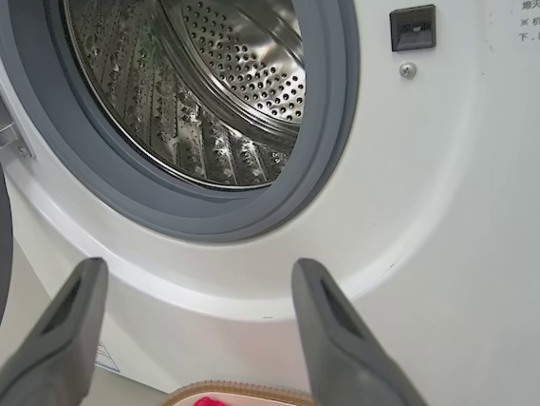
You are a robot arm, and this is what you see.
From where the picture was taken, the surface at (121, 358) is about 24.8 inches away.
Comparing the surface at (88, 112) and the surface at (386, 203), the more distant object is the surface at (88, 112).
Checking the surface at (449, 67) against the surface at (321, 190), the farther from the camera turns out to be the surface at (321, 190).
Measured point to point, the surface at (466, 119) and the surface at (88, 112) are 14.5 inches apart.
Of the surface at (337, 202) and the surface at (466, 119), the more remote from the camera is the surface at (337, 202).
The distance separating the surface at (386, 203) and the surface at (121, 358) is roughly 18.3 inches.
